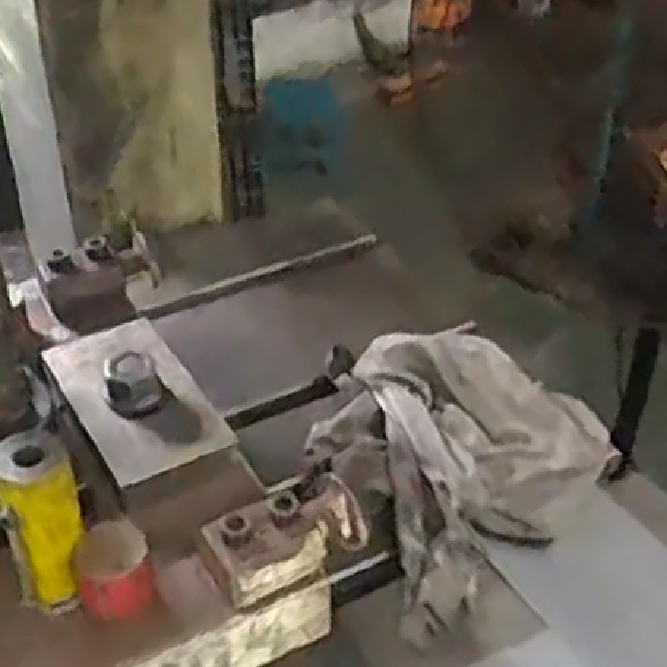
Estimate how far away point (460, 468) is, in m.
0.777
